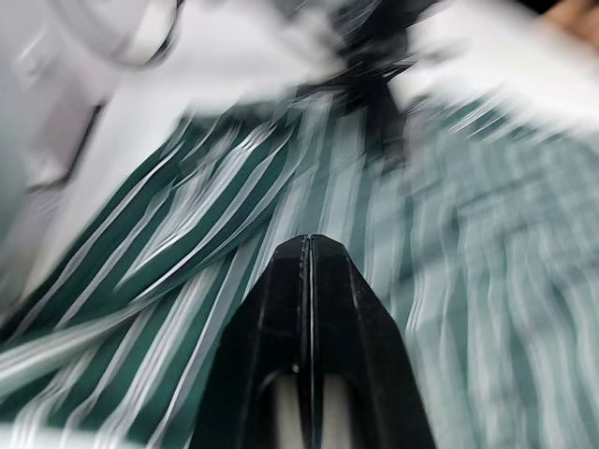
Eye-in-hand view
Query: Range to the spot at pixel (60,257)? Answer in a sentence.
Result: I'd estimate 19.1cm.
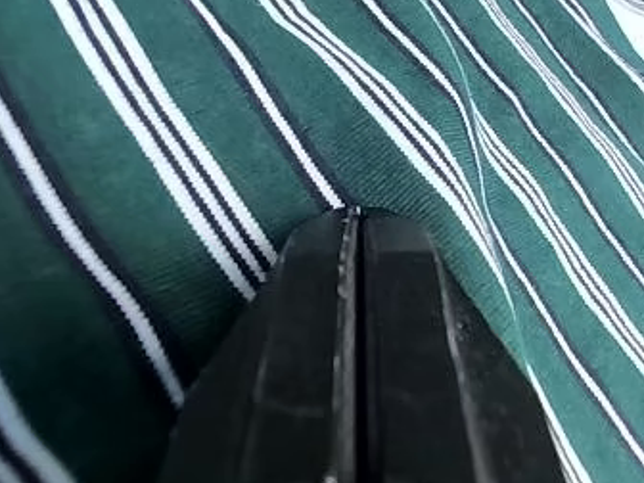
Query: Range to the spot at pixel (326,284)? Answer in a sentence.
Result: I'd estimate 7.3cm.
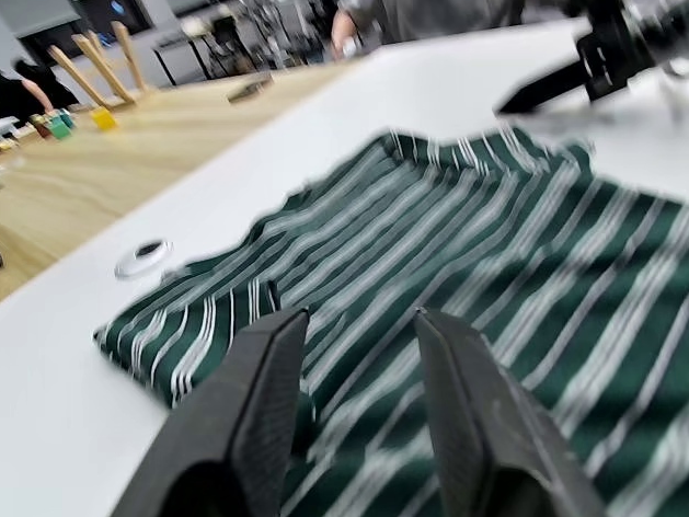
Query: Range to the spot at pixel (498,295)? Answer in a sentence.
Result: I'd estimate 18.1cm.
